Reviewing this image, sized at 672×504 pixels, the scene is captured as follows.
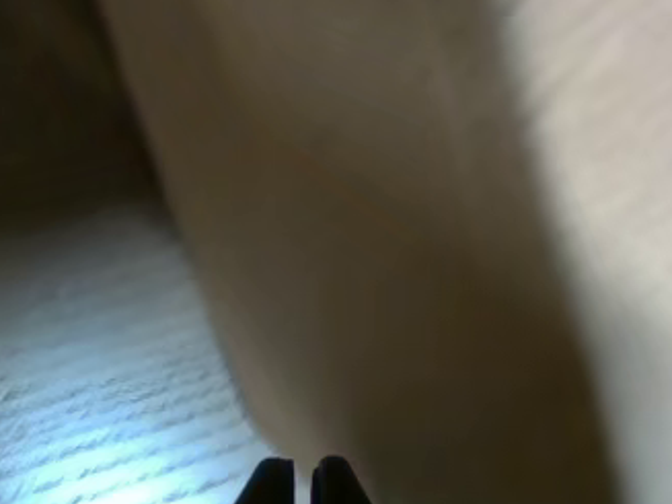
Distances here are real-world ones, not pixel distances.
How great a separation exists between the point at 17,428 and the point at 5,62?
0.231 feet

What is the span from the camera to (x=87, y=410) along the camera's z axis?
0.441 ft

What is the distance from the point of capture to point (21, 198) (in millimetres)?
123

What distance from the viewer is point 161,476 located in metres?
0.144

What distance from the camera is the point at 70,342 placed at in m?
0.131

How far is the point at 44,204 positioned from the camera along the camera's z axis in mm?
125

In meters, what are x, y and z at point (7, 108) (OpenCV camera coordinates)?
(-0.060, -0.026, 0.119)

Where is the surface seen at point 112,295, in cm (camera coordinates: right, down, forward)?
(-4.6, 0.9, 13.4)

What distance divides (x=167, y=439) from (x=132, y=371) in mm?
18

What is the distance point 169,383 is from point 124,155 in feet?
0.163

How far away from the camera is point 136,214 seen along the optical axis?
0.432 ft

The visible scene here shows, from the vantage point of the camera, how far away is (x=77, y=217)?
0.128 m

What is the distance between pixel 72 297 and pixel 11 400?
0.92 inches

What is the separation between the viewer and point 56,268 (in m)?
0.128

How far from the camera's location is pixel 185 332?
0.465 feet

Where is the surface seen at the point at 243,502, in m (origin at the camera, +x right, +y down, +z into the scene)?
(-0.011, 0.029, 0.077)

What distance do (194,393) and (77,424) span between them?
0.025 metres
